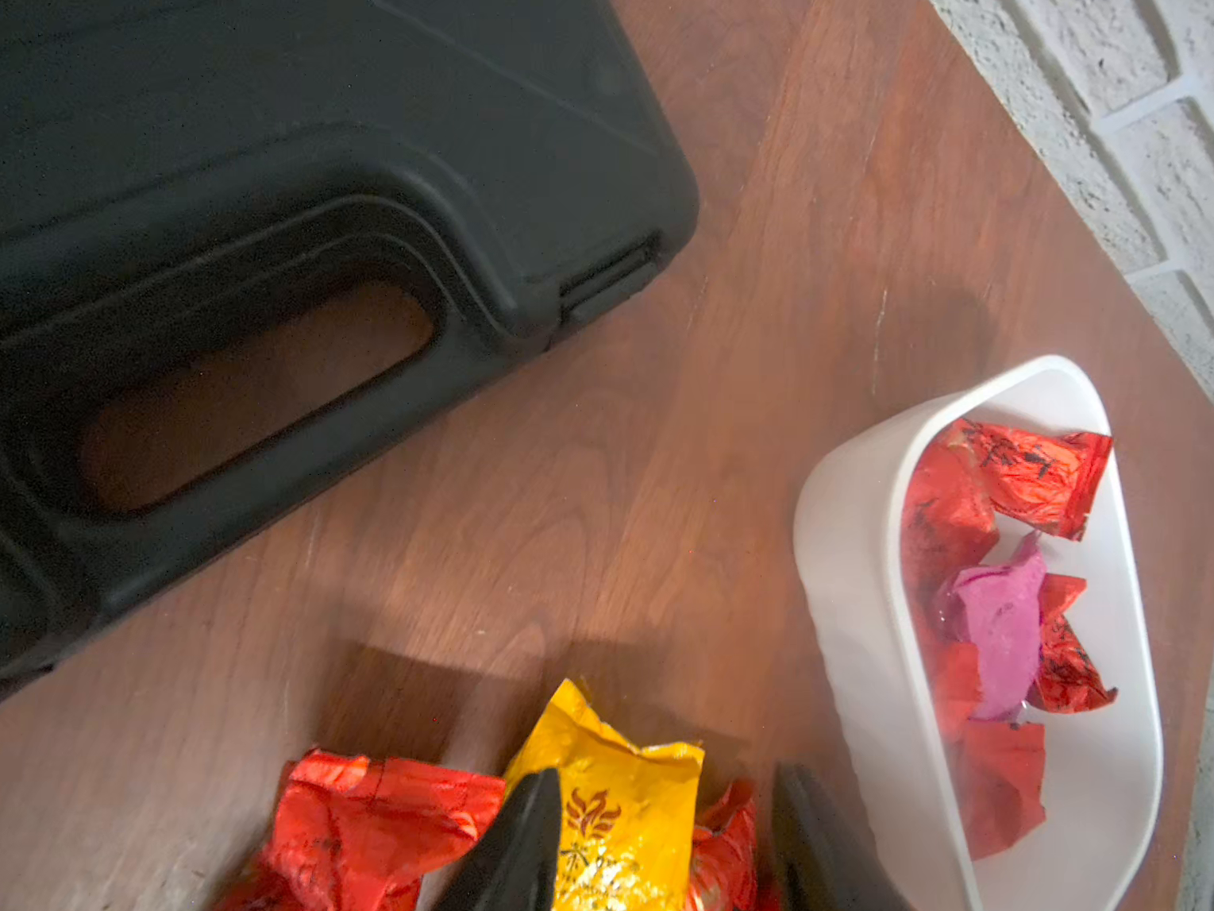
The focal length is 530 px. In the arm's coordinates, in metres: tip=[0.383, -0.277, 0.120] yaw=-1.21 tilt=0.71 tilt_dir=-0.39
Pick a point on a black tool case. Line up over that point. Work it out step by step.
Black tool case: pixel (248, 159)
Where the gripper would land: (517, 646)
Gap right in the picture ≈ -0.067 m
Gap up in the picture ≈ 0.109 m
Picture right, in the arm's axes = (cos(yaw), sin(yaw)) = (cos(-1.21), sin(-1.21)) = (0.353, -0.936)
Picture up, in the arm's axes = (-sin(yaw), cos(yaw)) = (0.936, 0.353)
Move = gap right × picture right + gap up × picture up = -0.067 × (0.353, -0.936) + 0.109 × (0.936, 0.353) = (0.078, 0.101) m
Target = tip + move = (0.383, -0.277) + (0.078, 0.101) = (0.461, -0.176) m
Distance to move = √(0.078² + 0.101²) = 0.128 m
Already lined up (within 0.02 m)? 0.128 ≥ 0.02, so no
